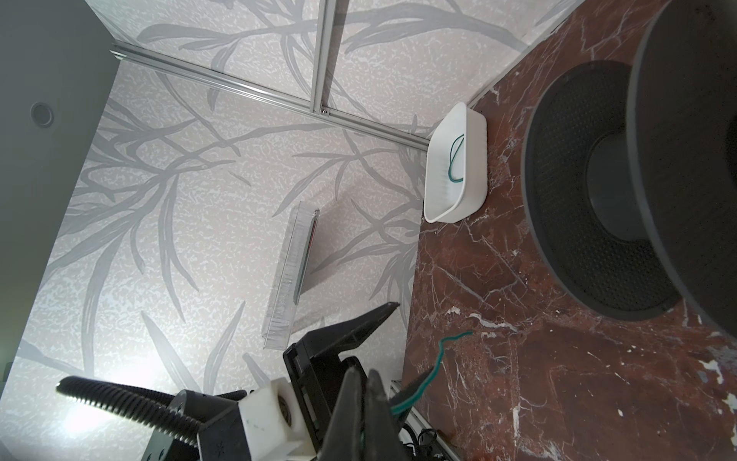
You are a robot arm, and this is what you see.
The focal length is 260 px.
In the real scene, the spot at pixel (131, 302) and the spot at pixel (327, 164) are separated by 634 mm, point to point.
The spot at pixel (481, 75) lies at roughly 611 mm from the camera.
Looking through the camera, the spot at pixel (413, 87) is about 683 mm away.
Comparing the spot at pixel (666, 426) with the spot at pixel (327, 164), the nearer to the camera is the spot at pixel (666, 426).
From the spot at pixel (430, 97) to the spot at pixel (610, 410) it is 681 mm.
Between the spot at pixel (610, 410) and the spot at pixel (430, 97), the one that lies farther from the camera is the spot at pixel (430, 97).
